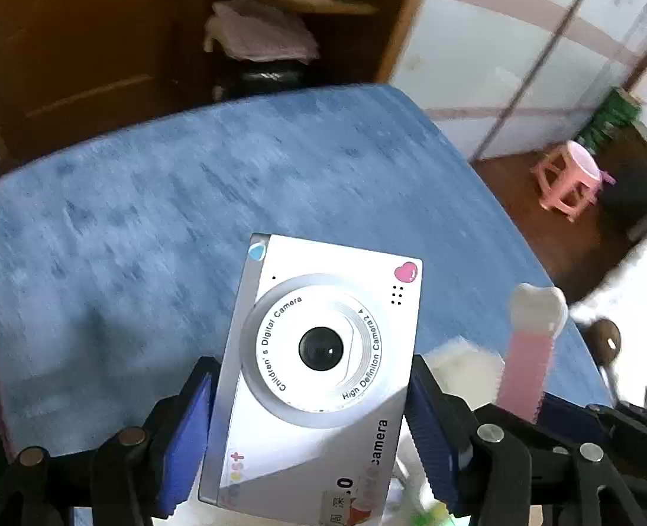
Which of these is closer to the viewer: pixel (54, 421) or the blue desk at (165, 230)?
Answer:
The closer one is pixel (54, 421).
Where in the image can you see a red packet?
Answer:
There isn't a red packet in this view.
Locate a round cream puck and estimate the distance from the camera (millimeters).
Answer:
I can't spot any round cream puck.
